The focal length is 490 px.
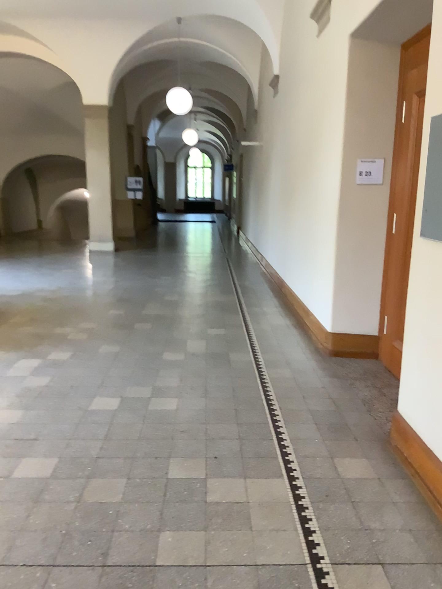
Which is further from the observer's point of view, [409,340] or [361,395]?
[361,395]

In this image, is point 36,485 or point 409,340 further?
point 409,340

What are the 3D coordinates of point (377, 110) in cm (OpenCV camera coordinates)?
(131, -147, 406)

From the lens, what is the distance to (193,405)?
3.34m

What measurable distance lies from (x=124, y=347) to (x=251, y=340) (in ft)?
3.88

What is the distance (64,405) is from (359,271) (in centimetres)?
267

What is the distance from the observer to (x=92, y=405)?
3.30m

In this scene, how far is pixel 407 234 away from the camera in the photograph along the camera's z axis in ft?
12.3

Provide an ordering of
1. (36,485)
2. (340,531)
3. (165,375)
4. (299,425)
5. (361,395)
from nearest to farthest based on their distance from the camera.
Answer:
1. (340,531)
2. (36,485)
3. (299,425)
4. (361,395)
5. (165,375)

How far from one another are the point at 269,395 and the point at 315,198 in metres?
2.13

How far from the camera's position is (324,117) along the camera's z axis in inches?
177

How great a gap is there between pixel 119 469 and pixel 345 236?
108 inches

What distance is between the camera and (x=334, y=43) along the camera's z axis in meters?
4.19

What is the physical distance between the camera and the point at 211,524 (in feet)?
7.02

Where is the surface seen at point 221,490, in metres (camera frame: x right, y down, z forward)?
(0.00, 0.99, 2.39)

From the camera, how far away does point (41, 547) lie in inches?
78.8

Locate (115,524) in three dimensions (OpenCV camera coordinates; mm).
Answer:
(-458, 1033, 2135)

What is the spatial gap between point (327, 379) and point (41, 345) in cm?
255

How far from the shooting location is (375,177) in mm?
4148

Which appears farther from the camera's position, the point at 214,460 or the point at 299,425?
the point at 299,425

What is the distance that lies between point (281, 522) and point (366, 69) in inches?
138

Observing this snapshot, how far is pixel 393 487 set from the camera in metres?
2.44

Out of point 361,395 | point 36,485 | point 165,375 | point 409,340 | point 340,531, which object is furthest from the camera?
point 165,375
